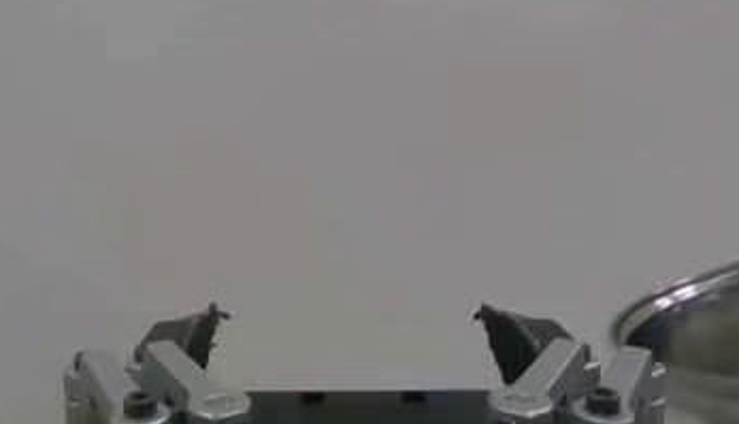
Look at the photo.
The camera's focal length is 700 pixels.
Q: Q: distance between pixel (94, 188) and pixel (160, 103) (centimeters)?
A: roughly 10.9 cm
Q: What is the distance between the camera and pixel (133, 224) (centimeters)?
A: roughly 69.1 cm
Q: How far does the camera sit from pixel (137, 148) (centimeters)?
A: roughly 68.7 cm
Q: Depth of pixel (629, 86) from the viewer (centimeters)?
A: roughly 69.8 cm
